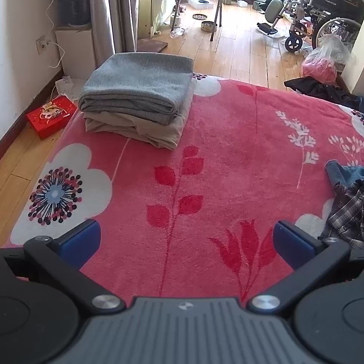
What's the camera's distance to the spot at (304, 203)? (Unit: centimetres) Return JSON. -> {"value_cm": 54.3}
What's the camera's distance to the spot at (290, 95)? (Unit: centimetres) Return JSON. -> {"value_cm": 73.5}
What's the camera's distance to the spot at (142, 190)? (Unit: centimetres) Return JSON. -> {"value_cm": 51.8}
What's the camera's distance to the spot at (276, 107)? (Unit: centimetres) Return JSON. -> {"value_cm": 68.8}
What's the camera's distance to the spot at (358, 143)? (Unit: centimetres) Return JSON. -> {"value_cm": 64.6}
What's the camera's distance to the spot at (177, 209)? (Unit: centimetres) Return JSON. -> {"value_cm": 51.1}
